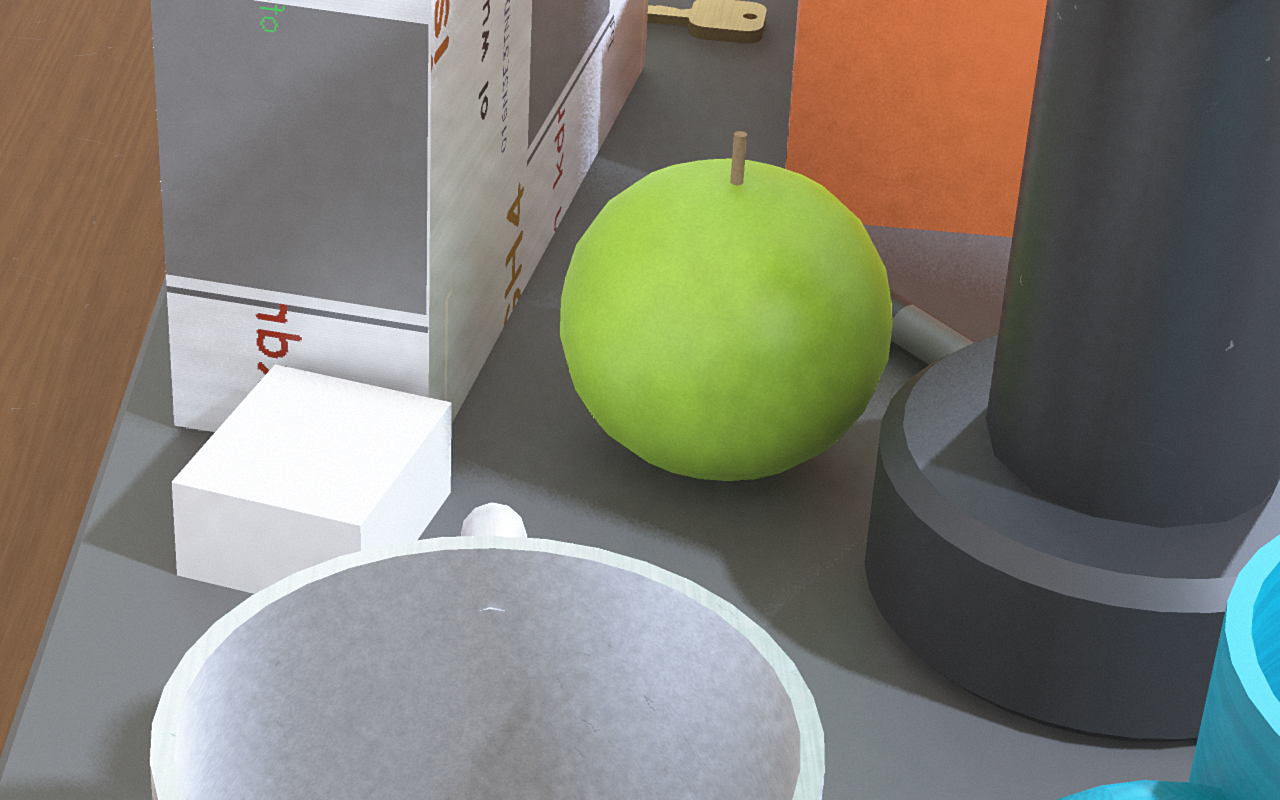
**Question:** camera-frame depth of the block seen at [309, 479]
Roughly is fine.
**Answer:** 18 inches

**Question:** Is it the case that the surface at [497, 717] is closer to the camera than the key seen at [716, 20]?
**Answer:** yes

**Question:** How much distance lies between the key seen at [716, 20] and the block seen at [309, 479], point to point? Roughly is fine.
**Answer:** 11 inches

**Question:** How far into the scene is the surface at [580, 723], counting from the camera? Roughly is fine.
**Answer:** 14 inches

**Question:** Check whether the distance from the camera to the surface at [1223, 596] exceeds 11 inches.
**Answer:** yes

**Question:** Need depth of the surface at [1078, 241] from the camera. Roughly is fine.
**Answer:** 16 inches

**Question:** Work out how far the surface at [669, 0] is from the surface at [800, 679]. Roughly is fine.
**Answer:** 16 inches

